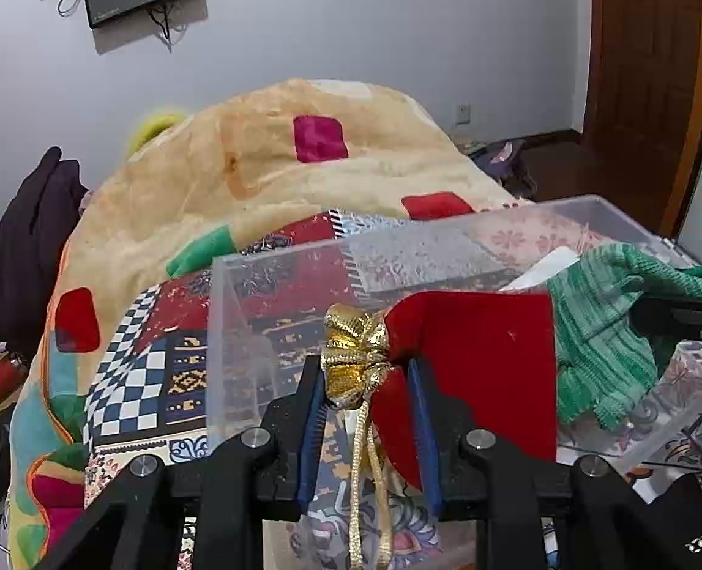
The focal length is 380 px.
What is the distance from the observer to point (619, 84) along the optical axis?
54.99 inches

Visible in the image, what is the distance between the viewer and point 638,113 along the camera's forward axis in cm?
135.7

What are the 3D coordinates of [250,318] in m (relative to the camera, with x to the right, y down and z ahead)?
(-0.057, 0.020, 0.210)

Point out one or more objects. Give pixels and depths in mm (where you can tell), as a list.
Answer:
- piled yellow blanket (272, 166): 551 mm
- red velvet pouch (486, 349): 119 mm
- clear plastic bin (272, 270)
- cloth (609, 331): 132 mm
- door (652, 31)

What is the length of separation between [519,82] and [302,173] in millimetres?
1648

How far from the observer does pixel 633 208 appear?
1.380 m

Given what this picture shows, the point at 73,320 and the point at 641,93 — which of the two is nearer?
the point at 73,320

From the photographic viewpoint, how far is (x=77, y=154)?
1072 millimetres

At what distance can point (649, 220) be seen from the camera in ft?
4.220

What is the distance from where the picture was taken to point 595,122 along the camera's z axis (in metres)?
1.676

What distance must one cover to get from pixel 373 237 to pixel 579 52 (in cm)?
226.6

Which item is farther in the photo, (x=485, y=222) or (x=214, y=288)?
(x=485, y=222)

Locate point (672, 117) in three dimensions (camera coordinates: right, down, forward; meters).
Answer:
(1.513, -0.783, 1.149)

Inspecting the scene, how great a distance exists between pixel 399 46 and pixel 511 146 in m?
0.607

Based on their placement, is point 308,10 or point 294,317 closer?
point 294,317

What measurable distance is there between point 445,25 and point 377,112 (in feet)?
3.533

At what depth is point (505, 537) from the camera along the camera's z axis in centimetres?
4.8

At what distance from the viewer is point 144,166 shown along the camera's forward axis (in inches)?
21.58
